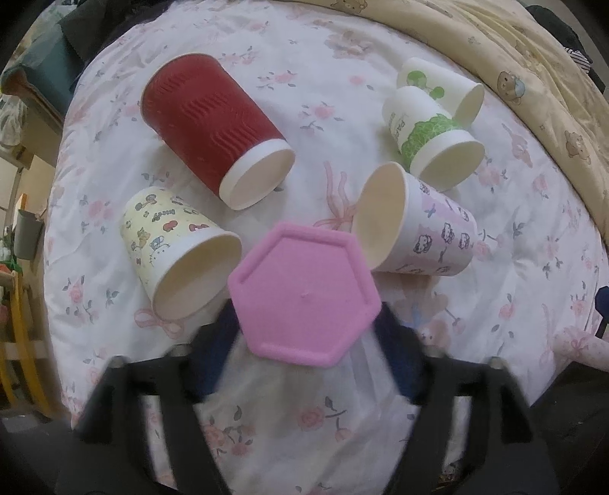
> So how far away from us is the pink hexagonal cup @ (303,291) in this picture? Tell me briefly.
The estimated depth of the pink hexagonal cup @ (303,291) from the camera is 3.0in.
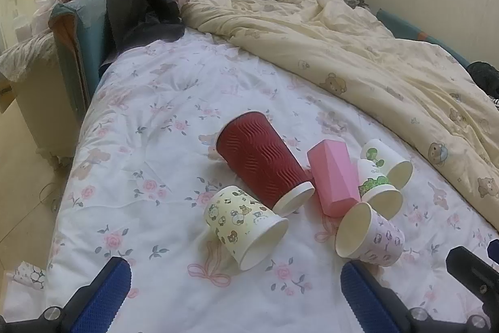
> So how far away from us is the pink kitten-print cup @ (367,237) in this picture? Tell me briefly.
The estimated depth of the pink kitten-print cup @ (367,237) from the camera is 9.4in.
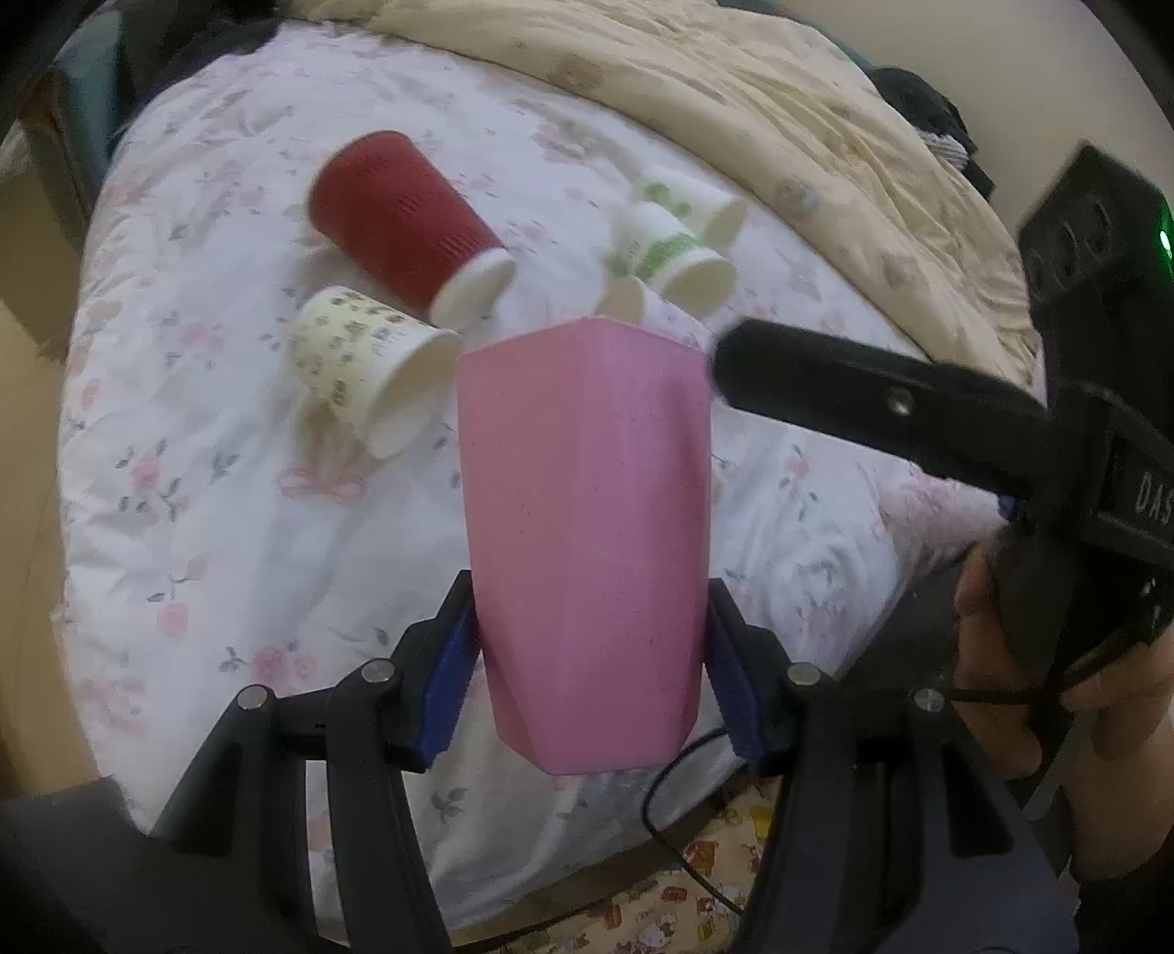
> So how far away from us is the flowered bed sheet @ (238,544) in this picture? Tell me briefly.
The estimated depth of the flowered bed sheet @ (238,544) from the camera is 6.7in.
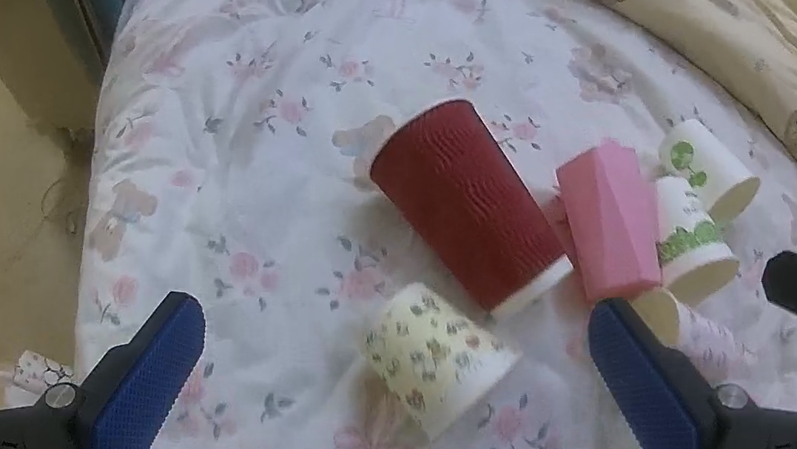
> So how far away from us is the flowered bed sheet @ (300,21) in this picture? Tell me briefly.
The estimated depth of the flowered bed sheet @ (300,21) from the camera is 16.9in.
